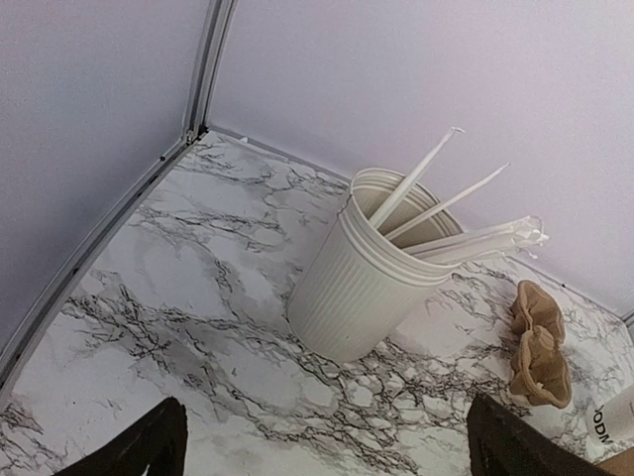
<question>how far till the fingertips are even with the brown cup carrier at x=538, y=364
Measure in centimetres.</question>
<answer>22.0 cm forward.</answer>
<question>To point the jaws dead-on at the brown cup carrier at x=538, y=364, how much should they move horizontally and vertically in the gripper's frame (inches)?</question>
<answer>Shift 12.0 in to the right and 9.0 in down.</answer>
